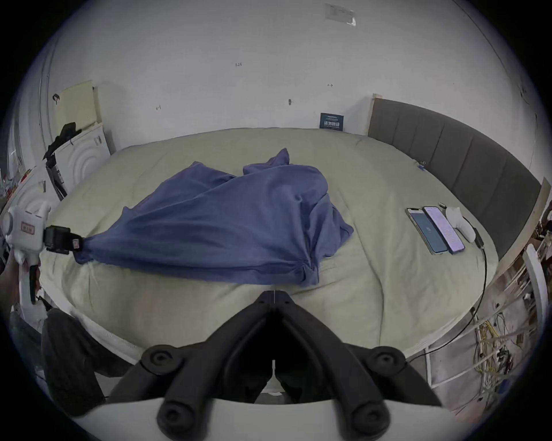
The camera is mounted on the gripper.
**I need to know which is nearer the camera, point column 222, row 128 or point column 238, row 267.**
Point column 238, row 267.

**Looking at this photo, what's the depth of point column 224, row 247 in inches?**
Roughly 8.3 inches.

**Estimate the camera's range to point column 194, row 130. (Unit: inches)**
Roughly 38.6 inches.

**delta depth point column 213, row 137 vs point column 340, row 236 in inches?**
Roughly 20.7 inches.

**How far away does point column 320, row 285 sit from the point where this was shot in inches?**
Roughly 8.0 inches.

